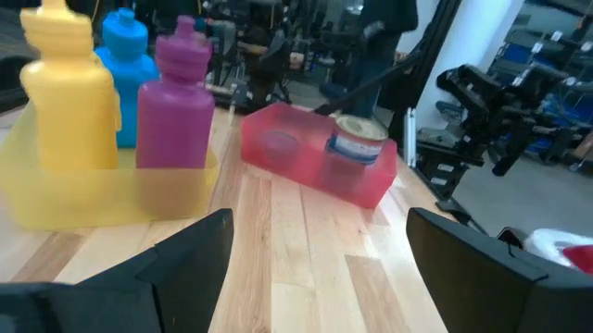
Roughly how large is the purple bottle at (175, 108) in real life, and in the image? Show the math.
Actual size ≈ 14.2 cm
Opposite edges: (174, 168), (179, 17)
Size in pixels = sqrt((179 - 174)^2 + (168 - 17)^2) = 151 px
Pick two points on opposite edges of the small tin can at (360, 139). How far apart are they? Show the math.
Actual size ≈ 7.4 cm
Opposite edges: (334, 129), (380, 148)
Size in pixels = sqrt((380 - 334)^2 + (148 - 129)^2) = 50 px
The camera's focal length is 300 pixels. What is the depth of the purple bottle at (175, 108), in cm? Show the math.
Distance from the camera = focal length * actual size / size in pixels = 300 * 14.2 / 151 = 28.2 cm
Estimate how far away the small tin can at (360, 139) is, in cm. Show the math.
Distance from the camera = focal length * actual size / size in pixels = 300 * 7.4 / 50 = 44.4 cm
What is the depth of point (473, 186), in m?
3.240
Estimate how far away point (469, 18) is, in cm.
376.8
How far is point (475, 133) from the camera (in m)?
0.812
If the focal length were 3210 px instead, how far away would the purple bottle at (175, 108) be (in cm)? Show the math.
Distance from the camera = focal length * actual size / size in pixels = 3210 * 14.2 / 151 = 301.9 cm
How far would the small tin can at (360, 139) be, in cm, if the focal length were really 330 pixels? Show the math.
Distance from the camera = focal length * actual size / size in pixels = 330 * 7.4 / 50 = 48.8 cm
